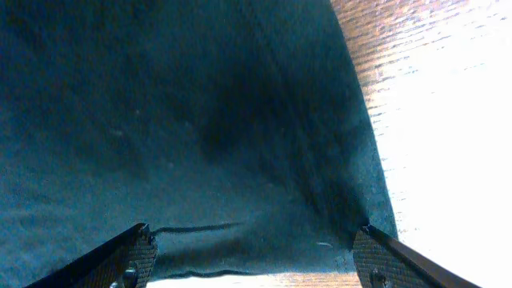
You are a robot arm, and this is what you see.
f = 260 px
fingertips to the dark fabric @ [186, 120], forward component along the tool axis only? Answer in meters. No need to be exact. 0.02 m
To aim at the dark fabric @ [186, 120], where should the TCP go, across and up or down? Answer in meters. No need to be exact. left 0.03 m, then up 0.04 m
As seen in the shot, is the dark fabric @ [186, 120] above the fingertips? yes
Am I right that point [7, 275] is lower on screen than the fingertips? yes
